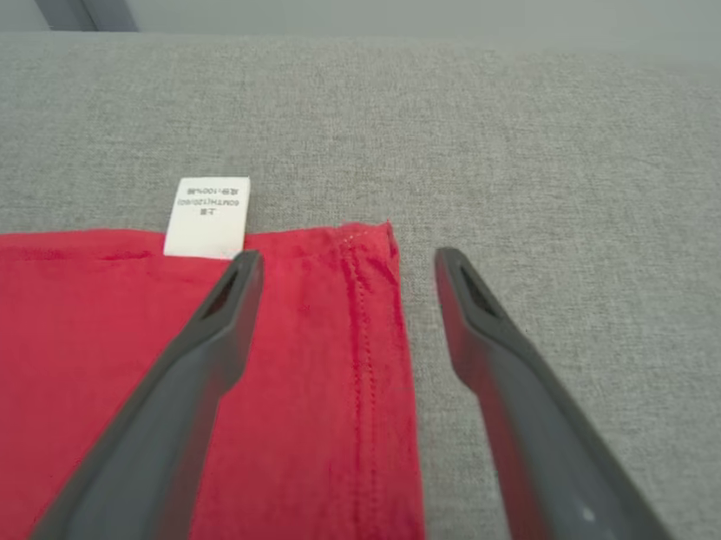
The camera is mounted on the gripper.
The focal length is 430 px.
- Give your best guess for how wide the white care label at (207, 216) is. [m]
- Approx. 0.03 m
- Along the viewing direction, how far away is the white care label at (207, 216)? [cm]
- Approx. 15 cm
